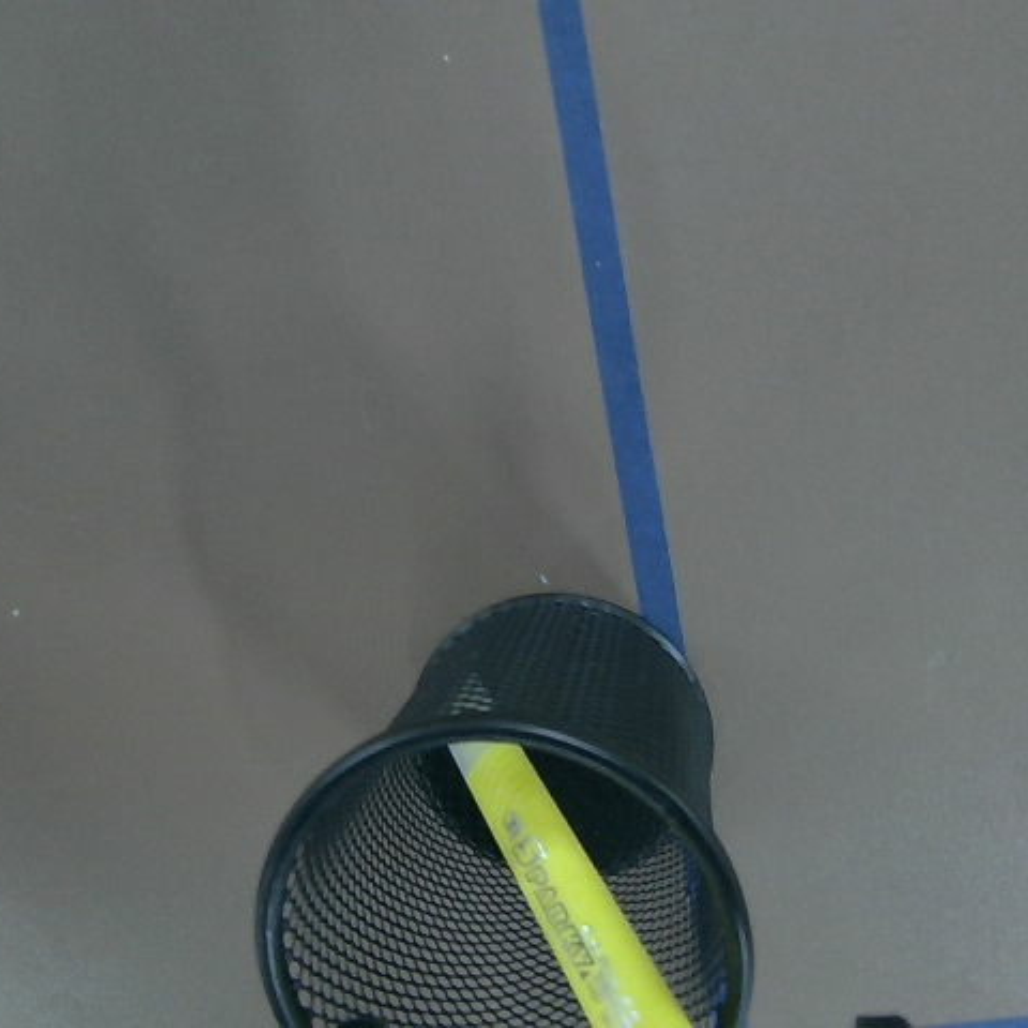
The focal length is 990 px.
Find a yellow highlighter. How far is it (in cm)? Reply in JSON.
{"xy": [620, 986], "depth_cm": 17.3}
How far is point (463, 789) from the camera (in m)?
0.258
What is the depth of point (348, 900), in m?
0.212
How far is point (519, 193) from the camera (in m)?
0.246
